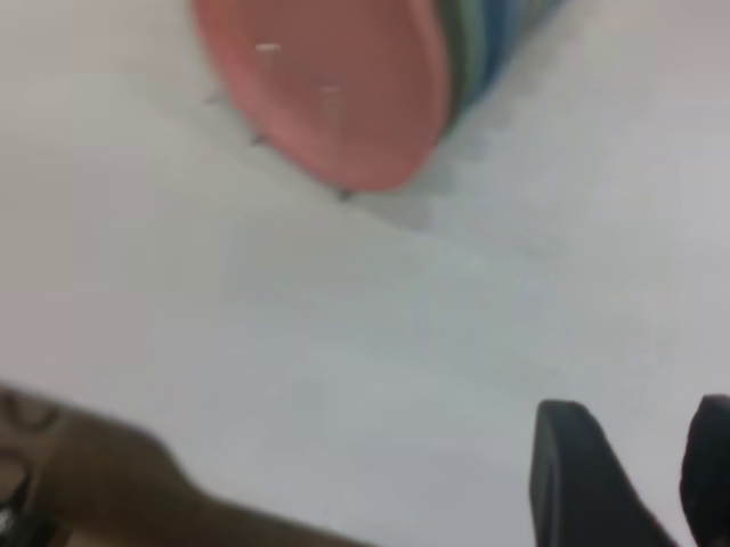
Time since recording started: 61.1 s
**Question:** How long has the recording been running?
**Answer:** 61.1 seconds

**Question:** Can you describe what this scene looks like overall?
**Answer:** The view is a blurry look at a pale, mostly bare surface. A rounded object with a pinkish-red end and coloured stripes sits near the top, and something brown is at the lower left. Two dark gripper fingers reach in from the lower right.

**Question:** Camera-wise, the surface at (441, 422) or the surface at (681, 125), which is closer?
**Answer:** The surface at (441, 422).

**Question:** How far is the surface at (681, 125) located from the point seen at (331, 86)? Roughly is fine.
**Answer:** 0.28 m.

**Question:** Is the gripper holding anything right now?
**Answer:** No, there is nothing between the two dark fingertips.

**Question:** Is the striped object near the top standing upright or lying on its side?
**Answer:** It appears to be lying on its side, with its round pinkish-red end in view.

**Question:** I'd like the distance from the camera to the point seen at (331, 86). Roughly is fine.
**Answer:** 0.45 m.

